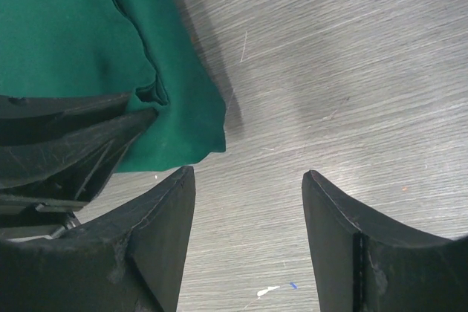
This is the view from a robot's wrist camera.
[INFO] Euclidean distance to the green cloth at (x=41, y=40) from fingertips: 250 millimetres.
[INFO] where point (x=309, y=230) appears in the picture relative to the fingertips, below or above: Below.
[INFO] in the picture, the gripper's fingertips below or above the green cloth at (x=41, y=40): Below.
